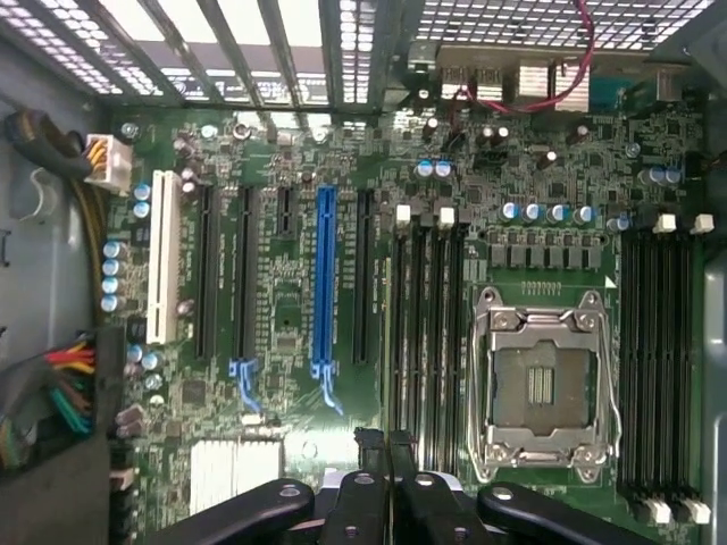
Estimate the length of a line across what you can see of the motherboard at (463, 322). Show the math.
Physical size ~ 31.4 cm
Edges: (108, 319), (697, 324)
Size in pixels = sqrt((697 - 108)**2 + (324 - 319)**2) = 589 px
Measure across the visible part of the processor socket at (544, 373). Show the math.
Physical size ~ 8.3 cm
Edges: (544, 308), (544, 467)
Size in pixels = 467 - 308 = 159 px
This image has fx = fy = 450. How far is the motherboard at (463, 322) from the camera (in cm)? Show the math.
Distance = focal length * physical size / size in pixels = 450 * 31.4 / 589 = 24.0 cm
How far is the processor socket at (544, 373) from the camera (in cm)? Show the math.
Distance = focal length * physical size / size in pixels = 450 * 8.3 / 159 = 23.5 cm
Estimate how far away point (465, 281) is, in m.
0.238
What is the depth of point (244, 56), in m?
0.186
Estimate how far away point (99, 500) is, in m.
0.199
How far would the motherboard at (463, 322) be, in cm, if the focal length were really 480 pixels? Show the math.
Distance = focal length * physical size / size in pixels = 480 * 31.4 / 589 = 25.6 cm
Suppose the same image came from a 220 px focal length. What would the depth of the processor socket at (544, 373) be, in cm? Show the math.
Distance = focal length * physical size / size in pixels = 220 * 8.3 / 159 = 11.5 cm
